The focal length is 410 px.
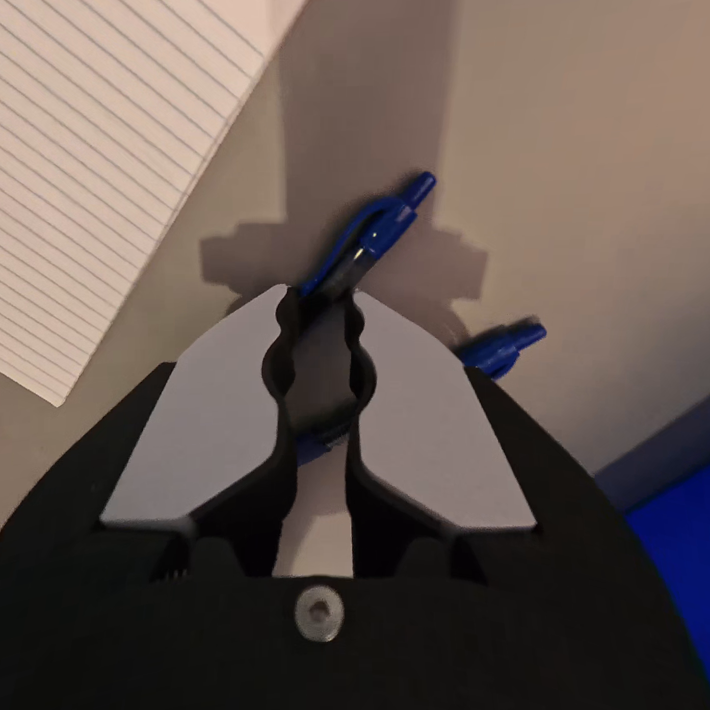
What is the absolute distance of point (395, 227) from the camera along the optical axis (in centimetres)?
12.5

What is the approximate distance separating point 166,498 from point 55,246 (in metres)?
0.121

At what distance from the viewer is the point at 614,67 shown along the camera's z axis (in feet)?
0.371

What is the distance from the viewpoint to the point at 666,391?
0.161 m

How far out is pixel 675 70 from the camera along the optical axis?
0.373ft

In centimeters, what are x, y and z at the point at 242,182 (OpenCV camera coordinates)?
(-3.7, -5.6, 12.6)

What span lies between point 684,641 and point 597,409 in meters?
0.120

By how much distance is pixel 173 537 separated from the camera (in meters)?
0.060

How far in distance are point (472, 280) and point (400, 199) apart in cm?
3.9

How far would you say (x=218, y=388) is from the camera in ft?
0.279

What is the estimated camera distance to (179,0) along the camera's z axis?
0.103 metres

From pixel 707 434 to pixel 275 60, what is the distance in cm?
20.0

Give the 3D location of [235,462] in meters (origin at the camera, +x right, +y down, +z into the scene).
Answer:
(-0.021, 0.018, 0.071)

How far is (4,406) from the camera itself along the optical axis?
0.167 metres

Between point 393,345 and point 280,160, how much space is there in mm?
71

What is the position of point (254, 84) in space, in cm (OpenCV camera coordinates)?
(-3.0, -8.0, 11.3)

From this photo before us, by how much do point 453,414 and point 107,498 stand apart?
0.063m

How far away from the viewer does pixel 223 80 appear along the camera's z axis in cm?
11.2
